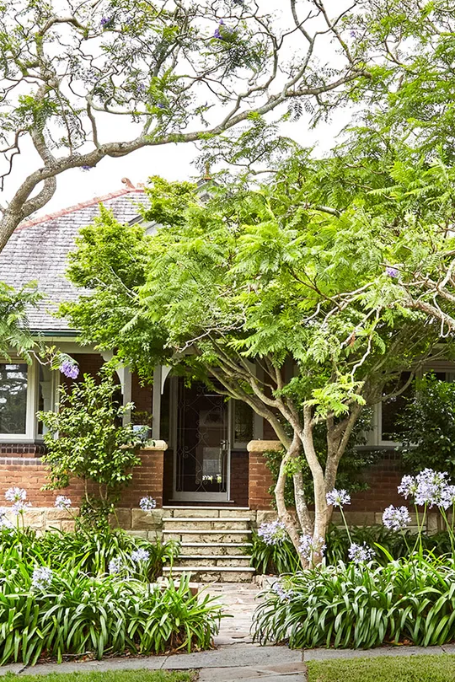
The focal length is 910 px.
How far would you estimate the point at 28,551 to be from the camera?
11022 mm

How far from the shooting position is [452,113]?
7.22 meters

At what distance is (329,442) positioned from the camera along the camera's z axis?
1223 centimetres

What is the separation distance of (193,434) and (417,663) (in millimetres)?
9607

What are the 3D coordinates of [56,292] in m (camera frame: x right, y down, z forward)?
(-3.00, -0.84, 15.96)

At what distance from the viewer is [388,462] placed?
14.8 m

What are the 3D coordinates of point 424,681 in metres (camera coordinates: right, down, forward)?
(1.48, 2.56, 6.92)

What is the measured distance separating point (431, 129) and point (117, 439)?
765 cm

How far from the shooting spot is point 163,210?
12.6 m

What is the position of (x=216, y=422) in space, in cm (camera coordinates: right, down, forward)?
(-21, 149, 1672)

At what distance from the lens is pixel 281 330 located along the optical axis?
984 cm

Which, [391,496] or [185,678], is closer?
[185,678]

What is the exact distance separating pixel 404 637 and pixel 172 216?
6442 mm

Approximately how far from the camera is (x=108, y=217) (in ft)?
43.5

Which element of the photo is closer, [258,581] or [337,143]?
[337,143]

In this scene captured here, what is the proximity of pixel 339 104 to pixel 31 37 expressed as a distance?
3015 millimetres

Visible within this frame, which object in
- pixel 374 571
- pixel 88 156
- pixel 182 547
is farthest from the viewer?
pixel 182 547

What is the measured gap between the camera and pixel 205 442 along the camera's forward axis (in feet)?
54.8

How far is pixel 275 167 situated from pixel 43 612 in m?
4.65

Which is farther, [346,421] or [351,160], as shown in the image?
[346,421]

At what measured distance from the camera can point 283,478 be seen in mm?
12580

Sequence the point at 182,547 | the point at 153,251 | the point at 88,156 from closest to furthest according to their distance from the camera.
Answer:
the point at 88,156 → the point at 153,251 → the point at 182,547

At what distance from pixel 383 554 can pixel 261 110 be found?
736 cm
